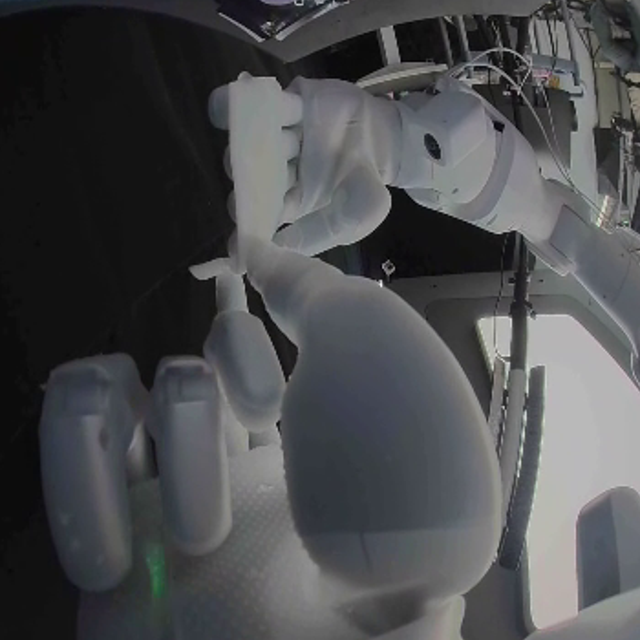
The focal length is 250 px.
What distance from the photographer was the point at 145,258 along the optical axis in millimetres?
456

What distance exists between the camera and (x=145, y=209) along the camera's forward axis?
453mm

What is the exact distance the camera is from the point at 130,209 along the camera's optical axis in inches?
16.36

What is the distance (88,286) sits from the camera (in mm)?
328

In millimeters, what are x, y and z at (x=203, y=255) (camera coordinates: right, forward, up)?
(-323, 631, 150)

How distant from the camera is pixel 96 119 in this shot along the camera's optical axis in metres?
0.310

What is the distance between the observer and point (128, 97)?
0.377 meters

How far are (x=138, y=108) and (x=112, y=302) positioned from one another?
39.2 cm

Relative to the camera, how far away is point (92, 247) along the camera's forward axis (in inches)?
13.14

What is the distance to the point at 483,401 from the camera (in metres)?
1.695

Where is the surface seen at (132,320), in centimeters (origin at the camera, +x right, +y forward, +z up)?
(-39.4, 42.1, 0.2)

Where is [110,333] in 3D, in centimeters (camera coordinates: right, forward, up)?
(-41.0, 36.9, -1.8)

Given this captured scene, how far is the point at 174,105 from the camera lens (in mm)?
510
